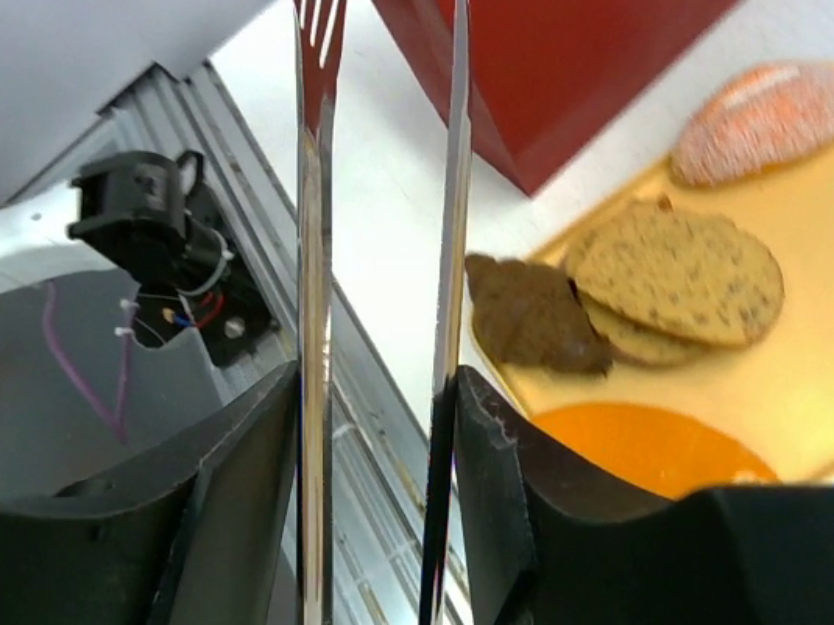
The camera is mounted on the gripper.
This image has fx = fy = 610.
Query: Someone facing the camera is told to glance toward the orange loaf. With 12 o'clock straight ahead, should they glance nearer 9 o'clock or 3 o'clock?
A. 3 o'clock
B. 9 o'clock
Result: B
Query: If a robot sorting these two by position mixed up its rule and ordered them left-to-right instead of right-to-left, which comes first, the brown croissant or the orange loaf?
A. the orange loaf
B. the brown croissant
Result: B
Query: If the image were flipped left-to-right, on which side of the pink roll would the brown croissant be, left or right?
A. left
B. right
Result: B
